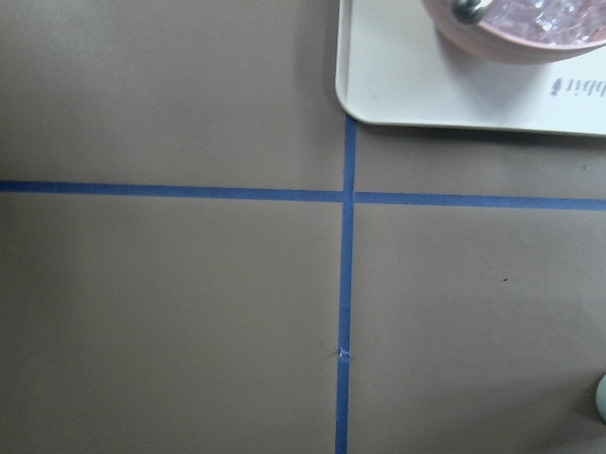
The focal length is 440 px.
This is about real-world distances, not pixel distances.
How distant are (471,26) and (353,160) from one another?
0.137m

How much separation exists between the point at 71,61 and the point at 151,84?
7.7 centimetres

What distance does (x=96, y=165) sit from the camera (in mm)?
388

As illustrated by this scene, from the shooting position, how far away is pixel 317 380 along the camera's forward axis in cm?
37.5

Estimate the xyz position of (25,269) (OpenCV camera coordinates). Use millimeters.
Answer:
(-242, 34, 383)

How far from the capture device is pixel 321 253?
382mm

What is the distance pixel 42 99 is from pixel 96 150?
6.8cm

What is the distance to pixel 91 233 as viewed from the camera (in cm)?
38.4

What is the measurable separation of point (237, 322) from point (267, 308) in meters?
0.028

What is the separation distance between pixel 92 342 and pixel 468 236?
337mm

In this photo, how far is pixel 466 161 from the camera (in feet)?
1.266

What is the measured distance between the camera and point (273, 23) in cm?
39.3

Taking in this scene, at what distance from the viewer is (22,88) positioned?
393 millimetres

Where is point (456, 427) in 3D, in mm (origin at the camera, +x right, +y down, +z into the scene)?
(130, 168, 372)

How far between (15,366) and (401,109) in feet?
1.316

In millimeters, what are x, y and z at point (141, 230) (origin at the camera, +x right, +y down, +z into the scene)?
(-141, 1, 384)

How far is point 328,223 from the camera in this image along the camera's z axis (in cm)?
38.3

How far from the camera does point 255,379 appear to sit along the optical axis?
1.233 feet
